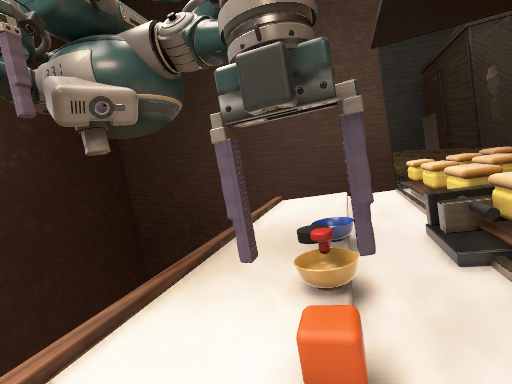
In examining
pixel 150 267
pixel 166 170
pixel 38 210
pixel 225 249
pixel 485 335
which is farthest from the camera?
pixel 150 267

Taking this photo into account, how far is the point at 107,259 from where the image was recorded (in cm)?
264.7

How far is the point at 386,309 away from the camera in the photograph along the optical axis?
13.56 inches

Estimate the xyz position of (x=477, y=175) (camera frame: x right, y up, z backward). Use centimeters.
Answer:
(44.4, 3.3, -57.1)

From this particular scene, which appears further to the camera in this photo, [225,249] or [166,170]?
[166,170]

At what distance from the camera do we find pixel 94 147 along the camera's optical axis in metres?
0.548

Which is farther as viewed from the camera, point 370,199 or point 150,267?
point 150,267

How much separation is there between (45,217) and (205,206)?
4.159 ft

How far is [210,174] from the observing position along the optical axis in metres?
2.711

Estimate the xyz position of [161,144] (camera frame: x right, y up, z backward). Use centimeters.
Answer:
(-93.9, 47.2, -282.7)

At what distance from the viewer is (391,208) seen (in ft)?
2.876

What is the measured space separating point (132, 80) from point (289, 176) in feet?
6.631

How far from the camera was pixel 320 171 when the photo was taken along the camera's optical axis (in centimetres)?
240.3

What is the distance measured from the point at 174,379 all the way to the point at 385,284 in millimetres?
300

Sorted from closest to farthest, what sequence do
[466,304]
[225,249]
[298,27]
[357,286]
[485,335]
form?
[298,27], [485,335], [466,304], [357,286], [225,249]

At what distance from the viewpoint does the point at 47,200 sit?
2.201 m

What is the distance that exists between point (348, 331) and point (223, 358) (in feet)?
0.455

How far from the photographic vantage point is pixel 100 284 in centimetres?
254.0

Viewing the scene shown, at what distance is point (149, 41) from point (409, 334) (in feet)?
1.991

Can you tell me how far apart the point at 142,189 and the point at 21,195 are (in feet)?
3.467

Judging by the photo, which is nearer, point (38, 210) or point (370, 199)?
point (370, 199)

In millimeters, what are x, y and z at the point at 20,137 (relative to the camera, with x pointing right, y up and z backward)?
(-1723, 399, -2080)

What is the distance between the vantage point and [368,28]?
2155 mm
